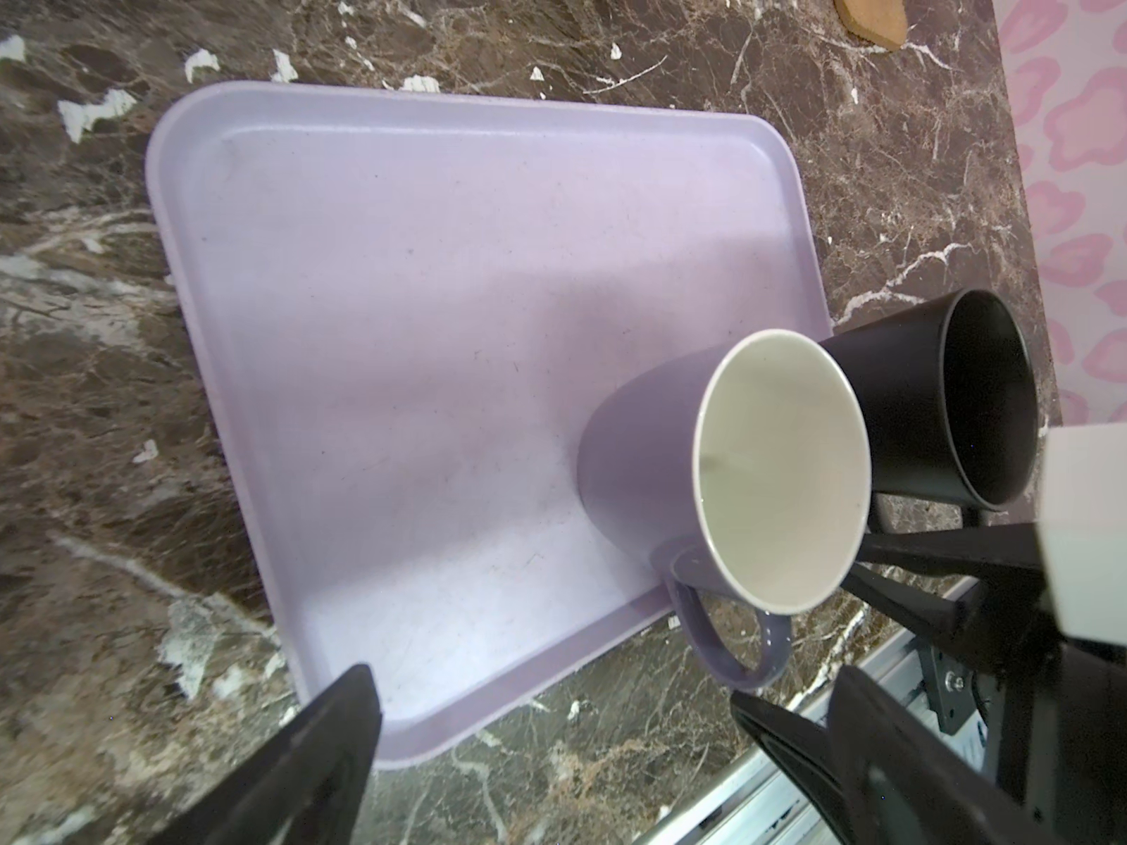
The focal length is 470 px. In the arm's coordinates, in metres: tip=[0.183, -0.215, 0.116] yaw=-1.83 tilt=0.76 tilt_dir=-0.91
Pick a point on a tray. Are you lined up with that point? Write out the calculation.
Tray: at (441, 262)
Spot straight below the gripper: (459, 590)
Gap right in the image ≈ -0.010 m
Gap up in the image ≈ 0.121 m
Image right, in the arm's axes = (cos(yaw), sin(yaw)) = (cos(-1.83), sin(-1.83)) = (-0.256, -0.967)
Image up, in the arm's axes = (-sin(yaw), cos(yaw)) = (0.967, -0.256)
Move = gap right × image right + gap up × image up = -0.010 × (-0.256, -0.967) + 0.121 × (0.967, -0.256) = (0.120, -0.021) m
New position = tip + move = (0.183, -0.215) + (0.120, -0.021) = (0.303, -0.236) m
Length of the move = √(0.120² + (-0.021)²) = 0.122 m
Lined up (within 0.02 m)? 0.122 ≥ 0.02, so no
